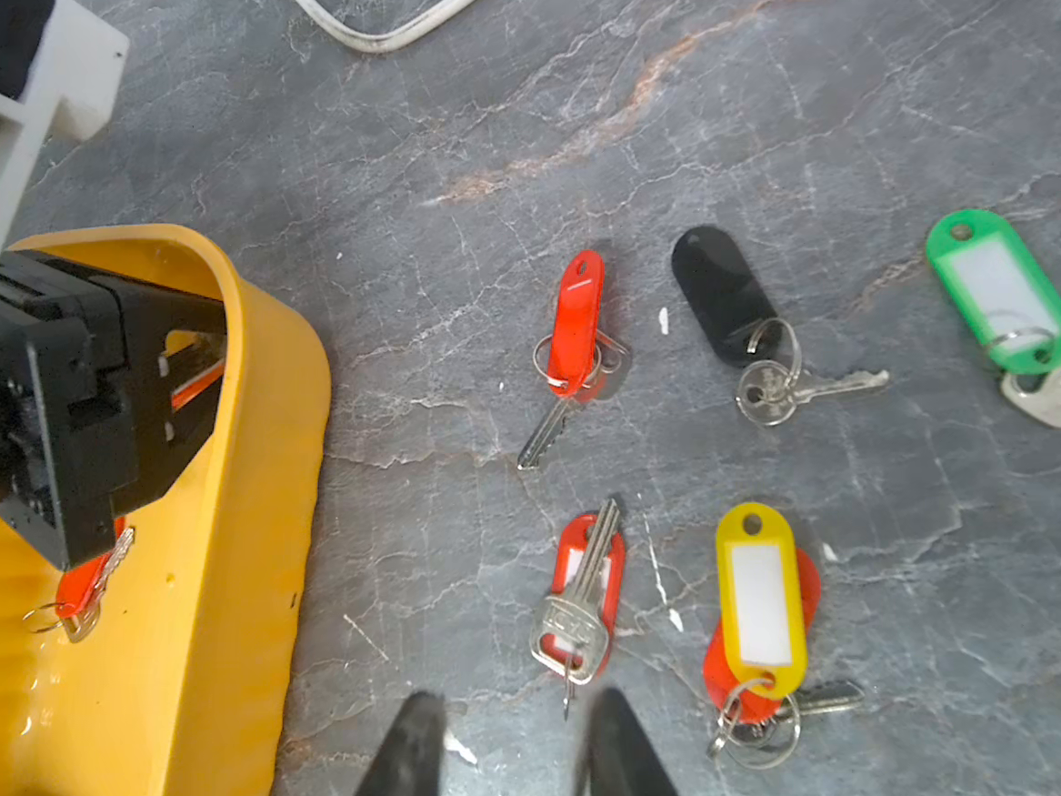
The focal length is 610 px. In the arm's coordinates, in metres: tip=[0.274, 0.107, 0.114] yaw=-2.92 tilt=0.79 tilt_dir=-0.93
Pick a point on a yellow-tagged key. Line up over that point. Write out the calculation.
Yellow-tagged key: pixel (753, 538)
Spot straight below the gripper: (649, 610)
Gap right in the image ≈ 0.032 m
Gap up in the image ≈ 0.021 m
Image right, in the arm's axes = (cos(yaw), sin(yaw)) = (cos(-2.92), sin(-2.92)) = (-0.976, -0.220)
Image up, in the arm's axes = (-sin(yaw), cos(yaw)) = (0.220, -0.976)
Move = gap right × image right + gap up × image up = 0.032 × (-0.976, -0.220) + 0.021 × (0.220, -0.976) = (-0.027, -0.028) m
Target = tip + move = (0.274, 0.107) + (-0.027, -0.028) = (0.247, 0.079) m
Length of the move = √((-0.027)² + (-0.028)²) = 0.039 m
Already lined up (within 0.02 m)? 0.039 ≥ 0.02, so no
